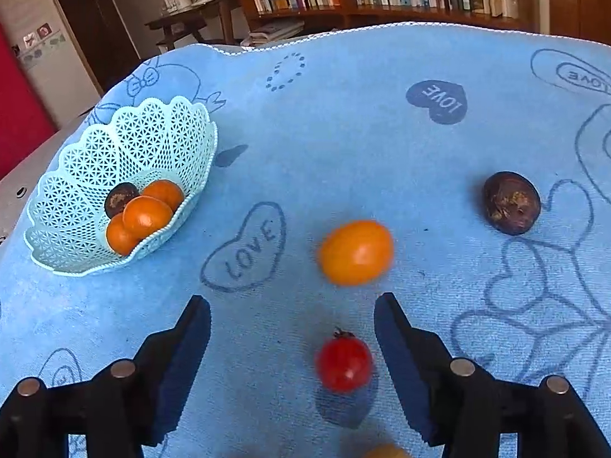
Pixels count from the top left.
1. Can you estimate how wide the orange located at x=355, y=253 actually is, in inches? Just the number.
1.8
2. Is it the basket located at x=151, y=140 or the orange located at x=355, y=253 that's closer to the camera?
orange
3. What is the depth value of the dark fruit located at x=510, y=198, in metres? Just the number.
0.183
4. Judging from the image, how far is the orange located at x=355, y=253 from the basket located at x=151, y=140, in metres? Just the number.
0.280
